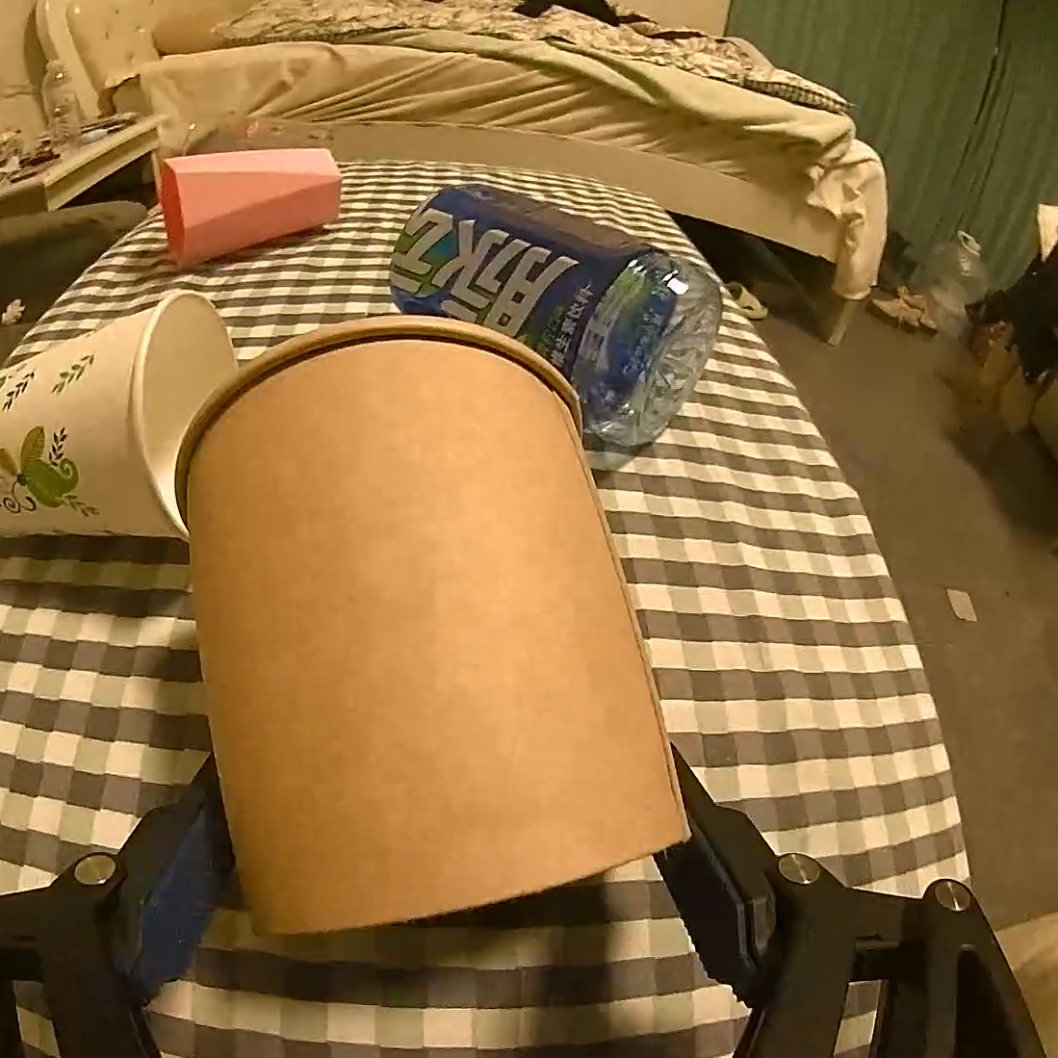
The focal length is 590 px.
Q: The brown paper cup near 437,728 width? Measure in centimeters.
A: 6.6
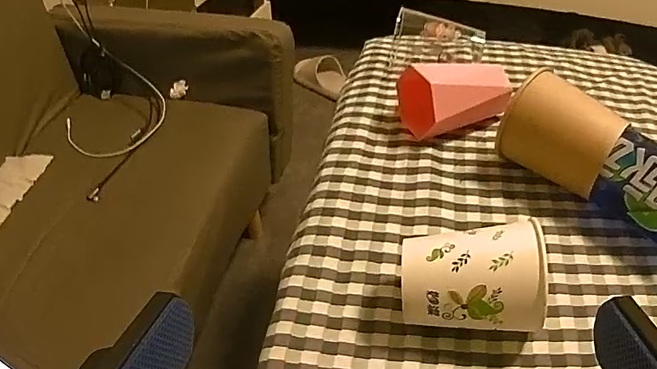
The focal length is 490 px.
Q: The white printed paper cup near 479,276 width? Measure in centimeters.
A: 5.7
